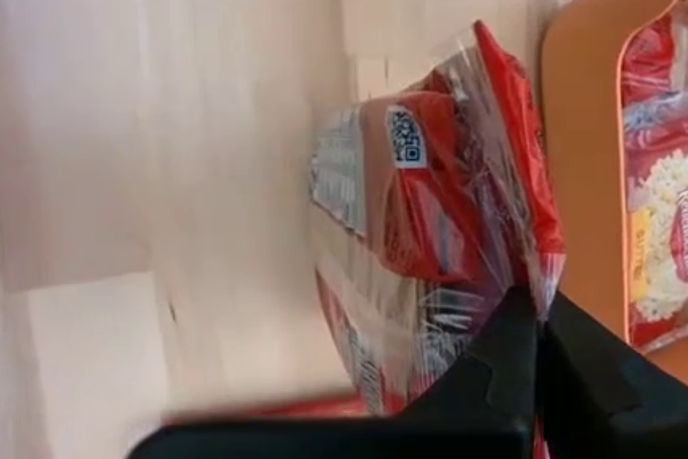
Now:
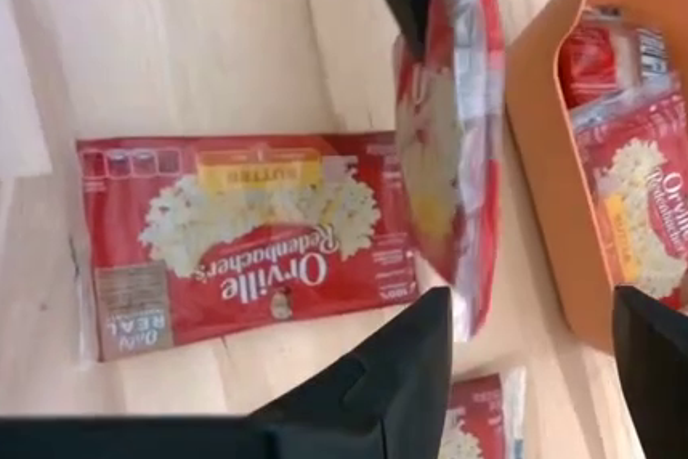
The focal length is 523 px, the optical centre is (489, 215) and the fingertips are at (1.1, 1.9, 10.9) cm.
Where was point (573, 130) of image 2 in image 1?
[622, 130]
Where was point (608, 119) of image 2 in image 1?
[655, 123]
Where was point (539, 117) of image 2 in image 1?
[584, 107]
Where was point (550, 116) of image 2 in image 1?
[600, 110]
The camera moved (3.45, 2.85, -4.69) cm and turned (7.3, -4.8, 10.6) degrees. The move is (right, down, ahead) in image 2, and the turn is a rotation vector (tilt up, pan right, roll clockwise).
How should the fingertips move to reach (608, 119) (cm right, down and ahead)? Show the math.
Same point in image 1: (655, 123)
Lens distortion: small
Corrected for the turn = (655, 123) rotated by (-7.3, 4.8, -10.6) degrees = (687, 155)
Parallax in x = 687 - 608 = 79 px
Pixels from centre = 687 - 489 = 198 px
Depth = (focal length × move right - pixels from centre × move ahead) / parallax = (523 × 3.45 - 198 × (-4.69)) / 79 = (1804.35 - (-928.62)) / 79 = 2732.97 / 79 = 34.6 cm
Right of the camera = (x - centre x) × depth / focal length = (608 - 489) × 34.6 / 523 = 7.9 cm
Down from the camera = (y - centre y) × depth / focal length = (119 - 215) × 34.6 / 523 = -6.4 cm
Offset = (right, down, depth) - fingertips = (7.9, -6.4, 34.6) - (1.1, 1.9, 10.9) = (6.8, -8.3, 23.7) cm
Would the fingertips close on that exact spot? no
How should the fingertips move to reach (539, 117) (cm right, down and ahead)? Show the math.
Same point in image 1: (584, 107)
Lens distortion: small
Corrected for the turn = (584, 107) rotated by (-7.3, 4.8, -10.6) degrees = (612, 154)
Parallax in x = 612 - 539 = 73 px
Pixels from centre = 612 - 489 = 123 px
Depth = (focal length × move right - pixels from centre × move ahead) / parallax = (523 × 3.45 - 123 × (-4.69)) / 73 = (1804.35 - (-576.87)) / 73 = 2381.22 / 73 = 32.6 cm
Right of the camera = (x - centre x) × depth / focal length = (539 - 489) × 32.6 / 523 = 3.1 cm
Down from the camera = (y - centre y) × depth / focal length = (117 - 215) × 32.6 / 523 = -6.1 cm
Offset = (right, down, depth) - fingertips = (3.1, -6.1, 32.6) - (1.1, 1.9, 10.9) = (2.0, -8.0, 21.7) cm
Would the fingertips close on that exact spot? no
